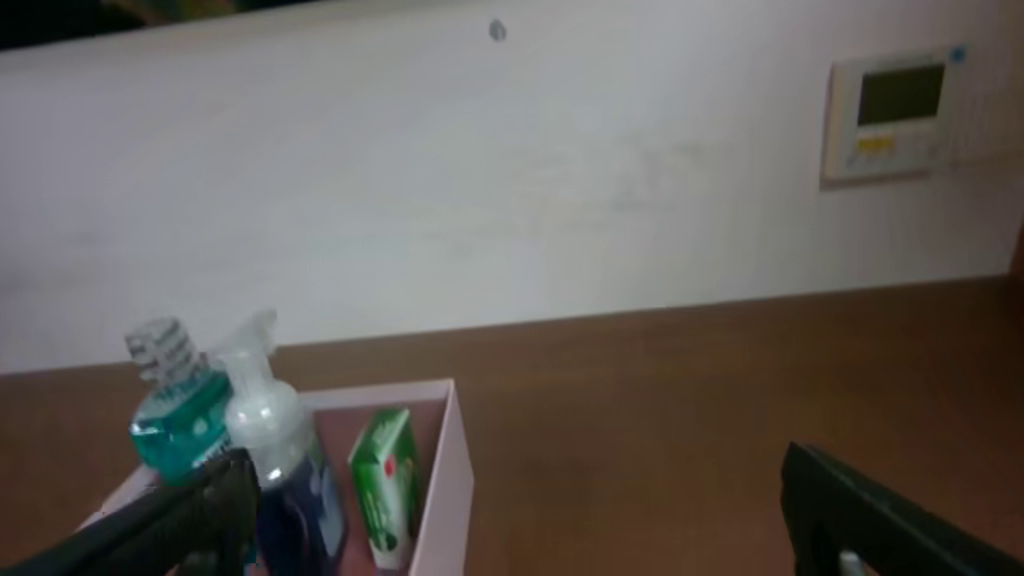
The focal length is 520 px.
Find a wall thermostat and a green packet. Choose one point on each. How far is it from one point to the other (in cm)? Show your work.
Wall thermostat: pixel (892, 111), depth ≈ 53.9 cm
Green packet: pixel (380, 477), depth ≈ 30.9 cm
Difference across the image ≈ 56.4 cm
Depth difference = 53.9 − 30.9 = 23.0 cm
Straight-line distance = √(difference across the image² + depth difference²) = √(56.4² + 23.0²) = 60.9 cm
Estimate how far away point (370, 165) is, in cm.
59.8
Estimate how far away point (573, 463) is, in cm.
40.9
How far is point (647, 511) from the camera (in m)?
0.356
